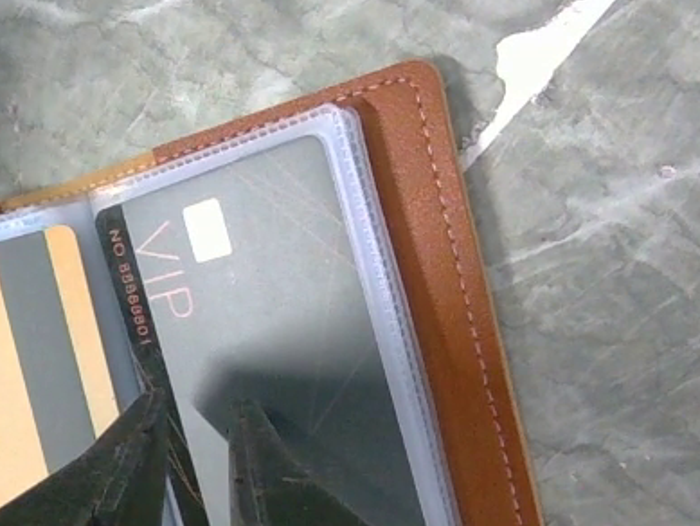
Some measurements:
Please report how much more distance separates the camera from the spot at 697,375 than from the spot at 35,499. I need it in centimeters.
5.0

Measured from the camera, is the spot at 427,101 farther than the spot at 101,60? Write 1 for yes and 0 for no.
0

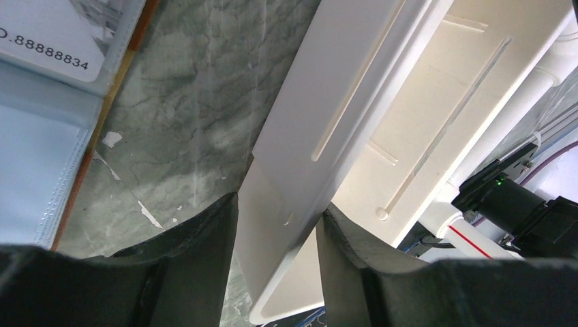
Measured from the camera, is the spot at 289,146 farther than the spot at 223,159? Write 1 for yes and 0 for no.
0

